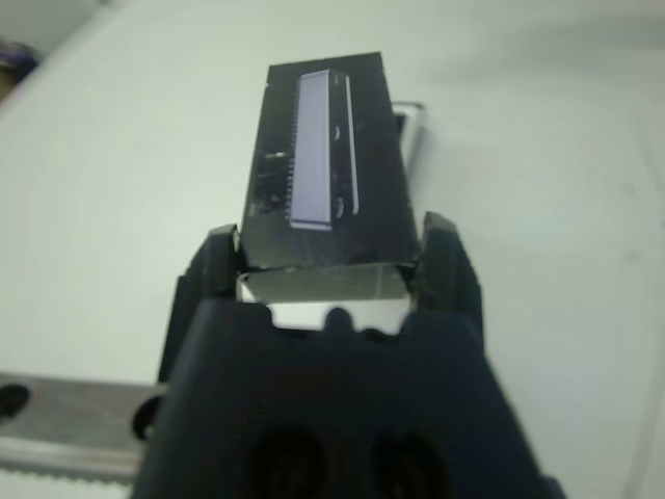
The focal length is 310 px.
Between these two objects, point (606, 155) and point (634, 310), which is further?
point (606, 155)

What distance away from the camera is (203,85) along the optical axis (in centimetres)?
36.1

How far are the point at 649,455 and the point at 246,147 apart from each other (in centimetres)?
33.8

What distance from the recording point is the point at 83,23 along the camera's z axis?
2.01 m

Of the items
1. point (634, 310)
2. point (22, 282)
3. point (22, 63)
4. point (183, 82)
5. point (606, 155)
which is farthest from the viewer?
point (22, 63)

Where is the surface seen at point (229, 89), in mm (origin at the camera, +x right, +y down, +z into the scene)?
(-96, -182, 346)

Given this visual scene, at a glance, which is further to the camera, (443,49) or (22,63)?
(22,63)

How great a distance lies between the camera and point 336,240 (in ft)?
0.32

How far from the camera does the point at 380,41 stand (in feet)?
1.07

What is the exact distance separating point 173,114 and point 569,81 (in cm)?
38.2

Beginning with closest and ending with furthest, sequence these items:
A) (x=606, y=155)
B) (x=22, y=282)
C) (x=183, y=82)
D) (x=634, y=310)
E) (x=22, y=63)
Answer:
(x=634, y=310), (x=606, y=155), (x=22, y=282), (x=183, y=82), (x=22, y=63)

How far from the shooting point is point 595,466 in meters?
0.14

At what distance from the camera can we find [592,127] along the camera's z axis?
0.22 meters

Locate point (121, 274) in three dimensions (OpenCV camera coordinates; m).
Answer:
(-0.159, 0.020, 0.253)

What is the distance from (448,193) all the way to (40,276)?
353 mm

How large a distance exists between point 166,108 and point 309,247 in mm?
350

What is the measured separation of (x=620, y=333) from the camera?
6.32 inches

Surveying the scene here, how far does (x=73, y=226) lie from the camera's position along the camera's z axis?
294mm

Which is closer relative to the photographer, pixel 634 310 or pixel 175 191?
pixel 634 310

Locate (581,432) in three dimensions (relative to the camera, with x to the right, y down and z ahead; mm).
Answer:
(131, 89, 146)

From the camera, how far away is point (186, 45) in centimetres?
42.1

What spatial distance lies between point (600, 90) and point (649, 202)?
0.11 m

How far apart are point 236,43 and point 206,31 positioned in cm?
7.3
